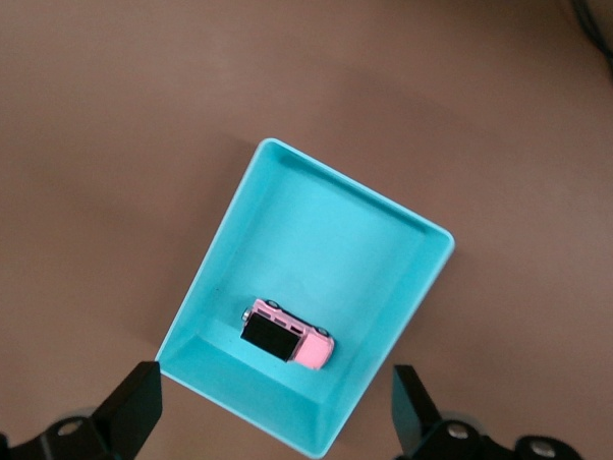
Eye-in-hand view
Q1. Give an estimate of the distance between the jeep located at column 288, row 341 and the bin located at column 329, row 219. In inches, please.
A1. 6.4 inches

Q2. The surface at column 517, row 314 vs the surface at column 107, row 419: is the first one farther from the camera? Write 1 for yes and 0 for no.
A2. 1

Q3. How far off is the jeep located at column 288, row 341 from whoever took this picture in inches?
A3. 19.6 inches

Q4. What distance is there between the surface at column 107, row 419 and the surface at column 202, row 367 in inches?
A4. 16.0 inches

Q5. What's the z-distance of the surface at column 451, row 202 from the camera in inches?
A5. 19.3 inches

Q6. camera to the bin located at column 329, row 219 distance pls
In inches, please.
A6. 19.9 inches

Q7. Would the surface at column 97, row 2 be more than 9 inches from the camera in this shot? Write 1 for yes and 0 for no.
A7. 1

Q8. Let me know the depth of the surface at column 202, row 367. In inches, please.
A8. 19.5 inches

